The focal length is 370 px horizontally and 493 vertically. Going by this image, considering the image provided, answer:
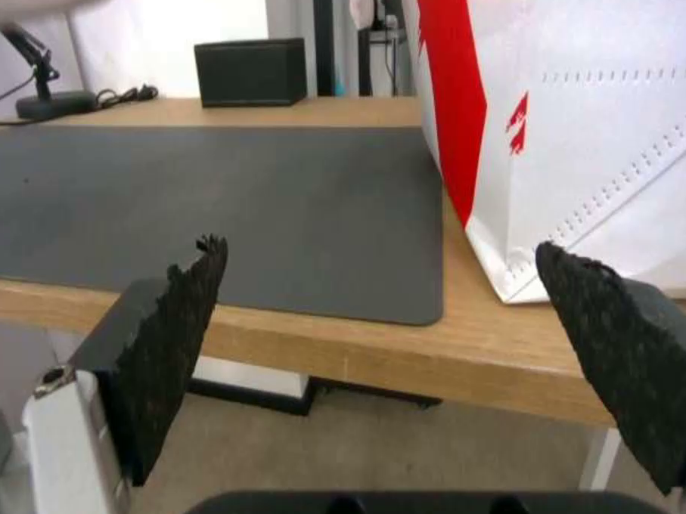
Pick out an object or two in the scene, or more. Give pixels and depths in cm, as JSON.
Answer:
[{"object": "bag", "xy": [590, 115], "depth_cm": 17.2}]

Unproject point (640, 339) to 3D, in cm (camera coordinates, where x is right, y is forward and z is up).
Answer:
(6.7, 8.1, -1.4)

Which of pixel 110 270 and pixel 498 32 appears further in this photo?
pixel 110 270

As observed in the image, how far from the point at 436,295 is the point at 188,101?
0.835 metres

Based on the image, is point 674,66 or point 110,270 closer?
point 674,66

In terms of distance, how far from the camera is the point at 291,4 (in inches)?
36.83

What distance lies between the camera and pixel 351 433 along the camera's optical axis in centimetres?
118.8

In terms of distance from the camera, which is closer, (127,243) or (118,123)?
(127,243)

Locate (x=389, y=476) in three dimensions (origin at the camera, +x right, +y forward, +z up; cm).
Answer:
(13.7, 108.2, -48.2)

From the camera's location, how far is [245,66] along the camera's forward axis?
73.6 centimetres

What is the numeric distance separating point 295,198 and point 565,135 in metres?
0.221

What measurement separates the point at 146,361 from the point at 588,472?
1159 millimetres

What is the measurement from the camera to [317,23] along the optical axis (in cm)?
92.1

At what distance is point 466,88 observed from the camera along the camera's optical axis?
0.198m

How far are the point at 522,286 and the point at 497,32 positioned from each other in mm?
98

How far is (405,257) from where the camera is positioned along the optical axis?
24.6cm

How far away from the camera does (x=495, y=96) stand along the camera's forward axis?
0.598ft

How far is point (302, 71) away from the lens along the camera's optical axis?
2.642 ft
